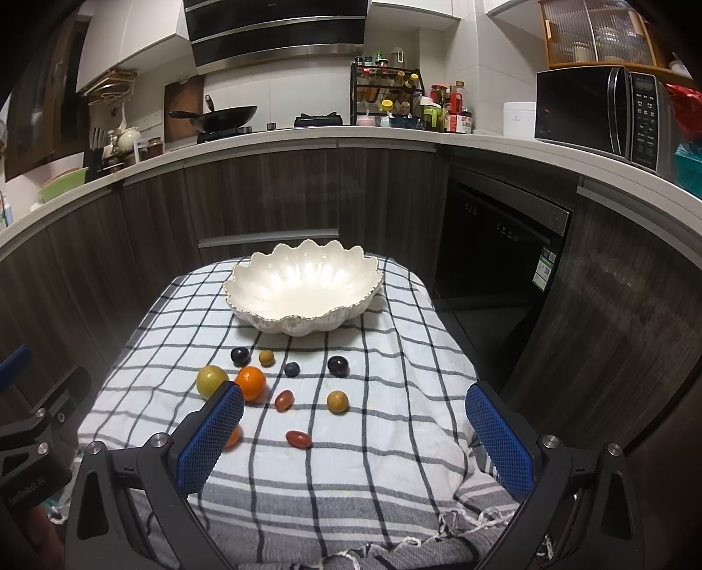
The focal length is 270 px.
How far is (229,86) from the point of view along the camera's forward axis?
39.35 inches

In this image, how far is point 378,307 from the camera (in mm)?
487

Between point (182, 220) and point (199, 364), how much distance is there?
32.27 inches

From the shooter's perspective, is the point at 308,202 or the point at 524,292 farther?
the point at 308,202

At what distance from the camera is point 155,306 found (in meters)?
0.48

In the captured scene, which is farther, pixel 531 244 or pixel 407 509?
pixel 531 244

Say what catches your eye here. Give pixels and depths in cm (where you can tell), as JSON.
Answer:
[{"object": "black dishwasher", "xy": [496, 272], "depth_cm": 64.7}, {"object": "wok", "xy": [220, 116], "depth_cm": 82.8}, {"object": "spice rack", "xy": [386, 94], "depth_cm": 103.2}, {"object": "yellow-green round fruit", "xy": [212, 380], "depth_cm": 29.6}, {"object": "white scalloped bowl", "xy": [305, 290], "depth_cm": 53.6}, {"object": "microwave", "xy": [601, 114]}]

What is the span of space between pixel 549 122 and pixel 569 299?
52.2 cm

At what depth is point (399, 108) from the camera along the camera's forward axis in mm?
1012

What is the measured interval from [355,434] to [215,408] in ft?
0.76

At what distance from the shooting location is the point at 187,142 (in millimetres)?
1121

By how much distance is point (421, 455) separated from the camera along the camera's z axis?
239 mm

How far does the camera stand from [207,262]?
1020 millimetres

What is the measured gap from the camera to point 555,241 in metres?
0.40

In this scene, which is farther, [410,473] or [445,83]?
[445,83]

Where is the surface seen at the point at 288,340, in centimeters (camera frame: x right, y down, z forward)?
(-10.6, 6.2, 42.1)

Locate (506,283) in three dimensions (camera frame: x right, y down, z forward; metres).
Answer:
(0.384, -0.046, 0.606)

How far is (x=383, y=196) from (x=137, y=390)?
37.00 inches
